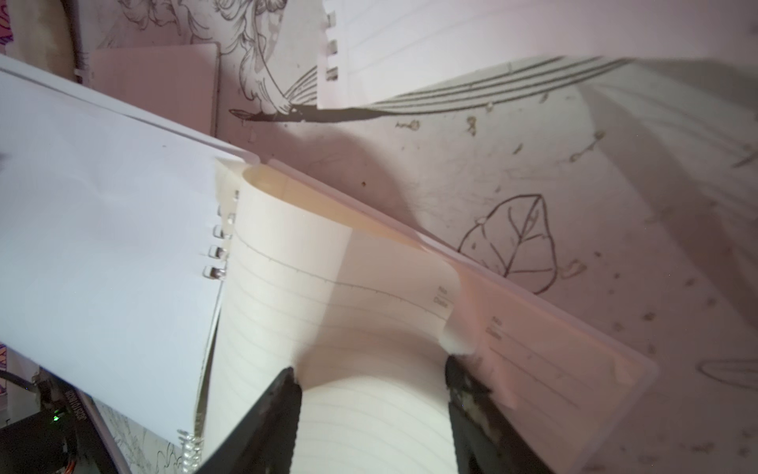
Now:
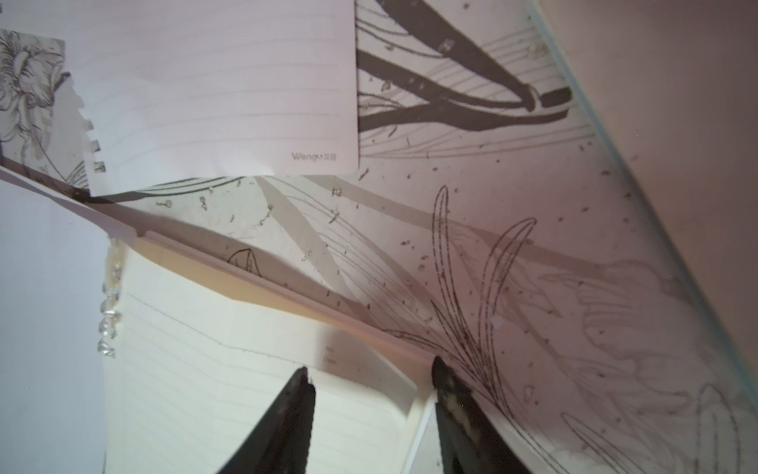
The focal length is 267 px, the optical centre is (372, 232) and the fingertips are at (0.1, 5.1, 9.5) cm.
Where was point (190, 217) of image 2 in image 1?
[444, 144]
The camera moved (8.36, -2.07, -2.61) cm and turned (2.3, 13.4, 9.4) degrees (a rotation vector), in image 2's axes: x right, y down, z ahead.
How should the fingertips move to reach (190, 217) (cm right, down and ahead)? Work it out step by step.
Same point in image 1: (444, 144)
Lens distortion: small
With the camera's turn undone = (444, 144) rotated by (-2.3, -13.4, -9.4) degrees = (366, 153)
Shift in x = 366 - 190 = 176 px
Pixels from centre = 366 - 372 = -6 px
Depth = (focal length * move right - pixels from centre * move ahead) / shift = (267 * 8.36 - (-6) * (-2.61)) / 176 = (2232.12 - 15.66) / 176 = 2216.46 / 176 = 12.6 cm
Right of the camera = (x - centre x) * depth / focal length = (190 - 372) * 12.6 / 267 = -8.6 cm
Down from the camera = (y - centre y) * depth / focal length = (217 - 232) * 12.6 / 267 = -0.7 cm
Offset = (right, down, depth) - fingertips = (-8.6, -0.7, 12.6) - (0.1, 5.1, 9.5) = (-8.7, -5.8, 3.1) cm
Between the fingers? no
